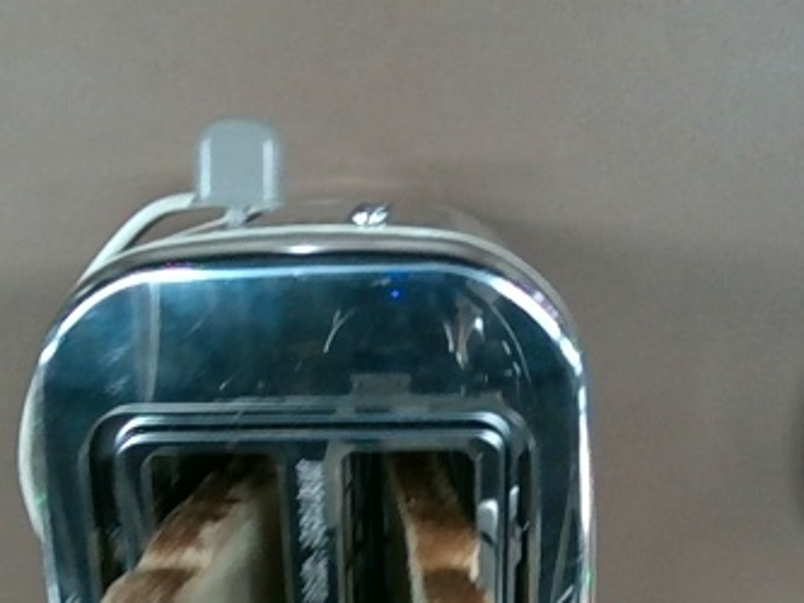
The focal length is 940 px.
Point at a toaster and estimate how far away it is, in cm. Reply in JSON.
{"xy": [324, 338], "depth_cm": 23.8}
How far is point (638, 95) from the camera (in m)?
0.391
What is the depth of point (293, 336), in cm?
23.8
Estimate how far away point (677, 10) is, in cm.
38.1
